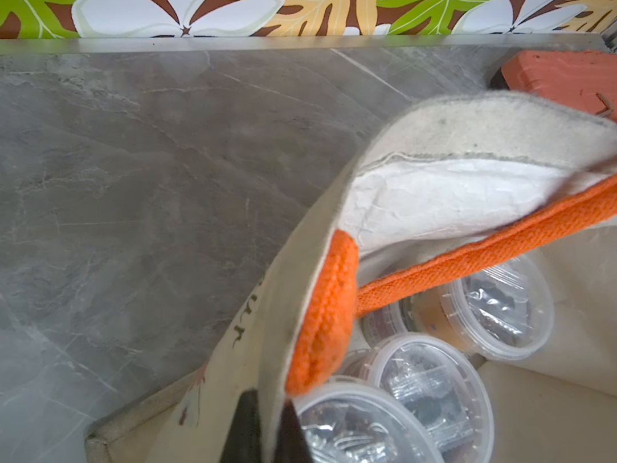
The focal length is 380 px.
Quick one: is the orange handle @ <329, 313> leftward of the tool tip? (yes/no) no
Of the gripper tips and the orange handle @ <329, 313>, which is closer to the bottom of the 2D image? the gripper tips
